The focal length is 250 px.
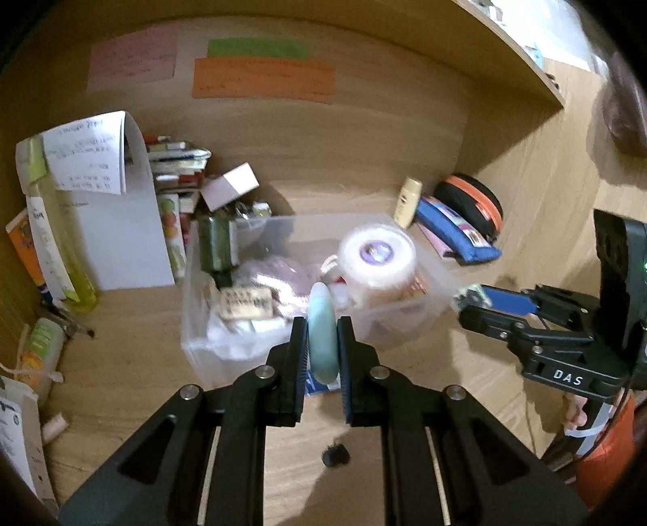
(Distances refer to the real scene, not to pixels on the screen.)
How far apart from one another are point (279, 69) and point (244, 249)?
25.8 cm

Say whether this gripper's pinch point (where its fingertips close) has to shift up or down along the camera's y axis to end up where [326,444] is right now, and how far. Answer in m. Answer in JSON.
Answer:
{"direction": "down", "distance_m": 0.111}

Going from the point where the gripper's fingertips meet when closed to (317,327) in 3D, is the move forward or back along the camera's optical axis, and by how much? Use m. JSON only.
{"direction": "back", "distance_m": 0.018}

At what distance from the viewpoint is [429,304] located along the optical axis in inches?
8.67

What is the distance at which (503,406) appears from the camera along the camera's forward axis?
18.5cm

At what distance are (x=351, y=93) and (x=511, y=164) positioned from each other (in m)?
0.320

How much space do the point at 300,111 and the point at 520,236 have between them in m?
0.437

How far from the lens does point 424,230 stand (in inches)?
18.24

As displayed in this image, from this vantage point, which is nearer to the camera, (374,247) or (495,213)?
(374,247)

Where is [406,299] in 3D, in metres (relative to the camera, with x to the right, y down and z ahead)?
(0.071, 0.032, 0.204)

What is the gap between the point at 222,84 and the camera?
25.6 cm

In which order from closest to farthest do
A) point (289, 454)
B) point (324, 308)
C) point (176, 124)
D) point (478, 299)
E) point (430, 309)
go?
point (324, 308) < point (289, 454) < point (478, 299) < point (430, 309) < point (176, 124)

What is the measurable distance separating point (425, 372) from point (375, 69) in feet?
1.416

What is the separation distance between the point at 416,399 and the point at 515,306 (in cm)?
16.5

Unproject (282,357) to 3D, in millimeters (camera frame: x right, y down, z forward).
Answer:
(-15, 36, 87)

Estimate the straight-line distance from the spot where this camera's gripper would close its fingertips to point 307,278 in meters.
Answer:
0.092

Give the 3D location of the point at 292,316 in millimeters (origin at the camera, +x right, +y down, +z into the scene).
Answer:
(-25, 44, 196)

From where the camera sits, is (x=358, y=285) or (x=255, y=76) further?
(x=255, y=76)

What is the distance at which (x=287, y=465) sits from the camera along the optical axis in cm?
14.0

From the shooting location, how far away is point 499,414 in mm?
178

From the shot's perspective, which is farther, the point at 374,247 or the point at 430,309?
the point at 430,309

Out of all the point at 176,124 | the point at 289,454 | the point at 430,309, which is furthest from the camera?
the point at 176,124

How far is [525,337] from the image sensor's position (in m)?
0.109

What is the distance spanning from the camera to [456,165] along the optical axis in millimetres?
474

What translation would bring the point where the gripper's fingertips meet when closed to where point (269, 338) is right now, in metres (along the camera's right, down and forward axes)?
(-0.036, 0.016, 0.027)

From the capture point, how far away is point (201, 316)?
0.172m
